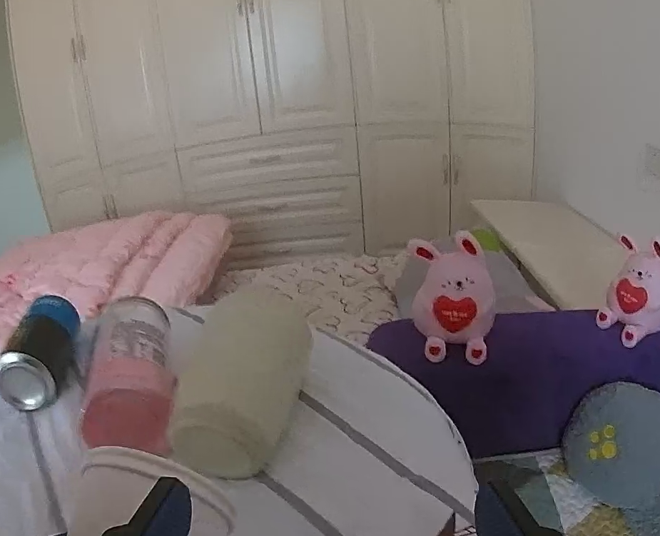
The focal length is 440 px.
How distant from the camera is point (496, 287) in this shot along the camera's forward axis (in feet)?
3.141

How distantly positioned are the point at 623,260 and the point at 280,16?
1528 millimetres

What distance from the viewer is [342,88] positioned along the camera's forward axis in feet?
5.687

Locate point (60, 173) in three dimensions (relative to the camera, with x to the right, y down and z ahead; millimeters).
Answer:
(-1307, -539, 1861)

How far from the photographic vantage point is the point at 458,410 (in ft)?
1.831

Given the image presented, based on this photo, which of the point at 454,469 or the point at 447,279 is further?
the point at 447,279

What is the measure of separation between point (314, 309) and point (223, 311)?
99.3 centimetres

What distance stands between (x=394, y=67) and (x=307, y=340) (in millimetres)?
1683

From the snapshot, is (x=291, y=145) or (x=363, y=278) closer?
(x=363, y=278)

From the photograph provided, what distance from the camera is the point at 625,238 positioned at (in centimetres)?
57.3

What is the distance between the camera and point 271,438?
0.223 meters

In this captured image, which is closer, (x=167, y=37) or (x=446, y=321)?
(x=446, y=321)

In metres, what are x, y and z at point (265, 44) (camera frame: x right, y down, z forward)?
(-0.257, -0.948, 1.660)

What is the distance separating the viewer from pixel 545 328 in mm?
578

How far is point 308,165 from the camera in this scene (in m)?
1.863

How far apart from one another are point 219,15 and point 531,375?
1.776 meters

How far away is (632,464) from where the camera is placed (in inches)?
16.74
